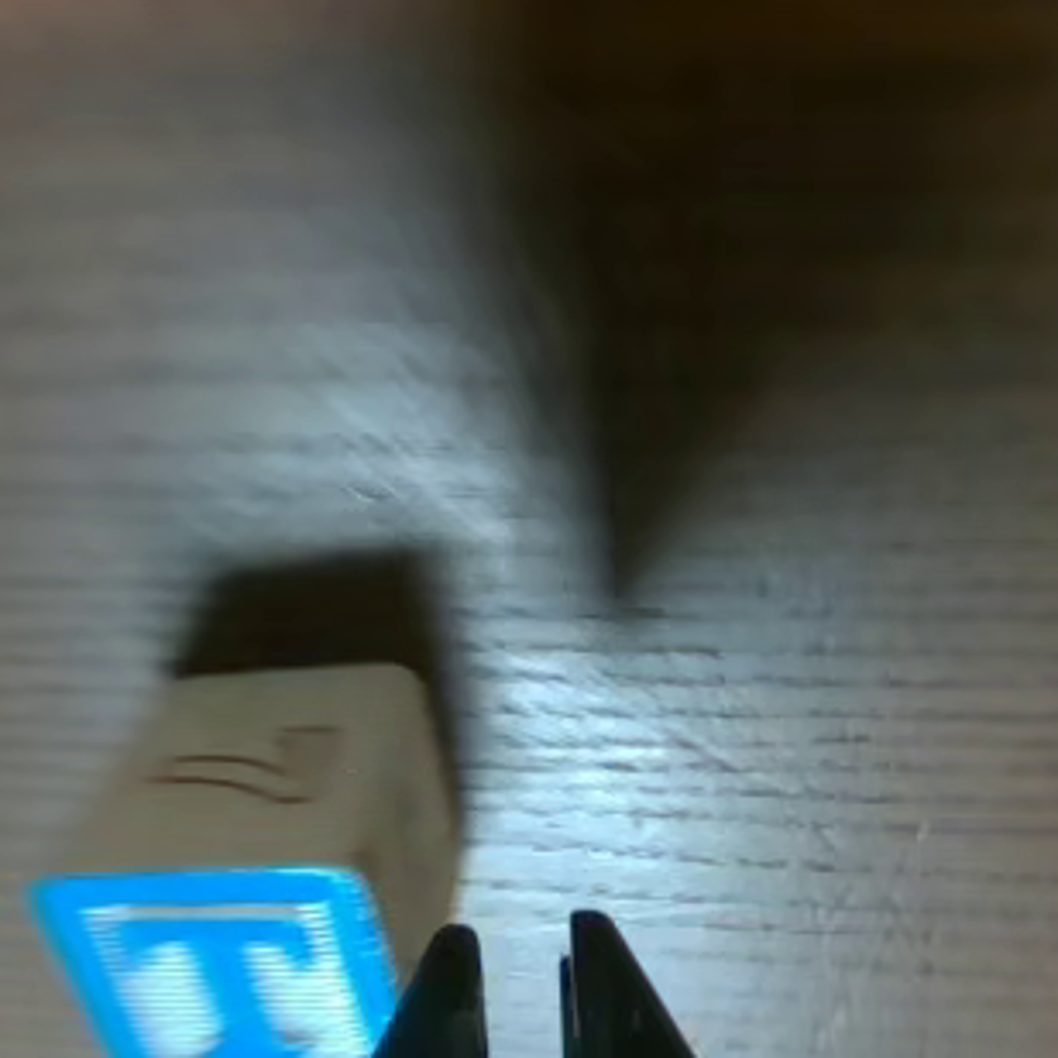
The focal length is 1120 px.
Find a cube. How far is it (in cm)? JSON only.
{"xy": [242, 905], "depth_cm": 9.5}
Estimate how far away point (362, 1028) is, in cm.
10.1
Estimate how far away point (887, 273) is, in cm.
9.0
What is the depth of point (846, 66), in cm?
8.3
